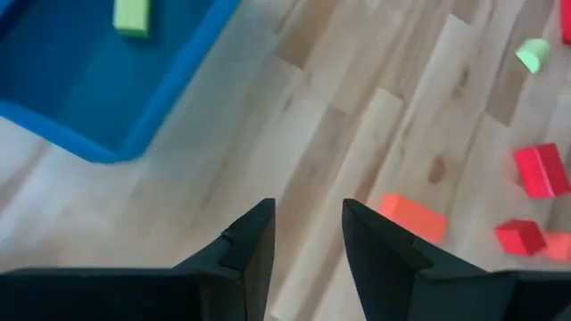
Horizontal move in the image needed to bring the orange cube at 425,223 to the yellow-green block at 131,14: left.
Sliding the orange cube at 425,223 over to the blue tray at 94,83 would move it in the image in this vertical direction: up.
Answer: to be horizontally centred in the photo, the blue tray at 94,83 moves right.
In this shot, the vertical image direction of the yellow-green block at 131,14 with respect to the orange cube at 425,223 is up.
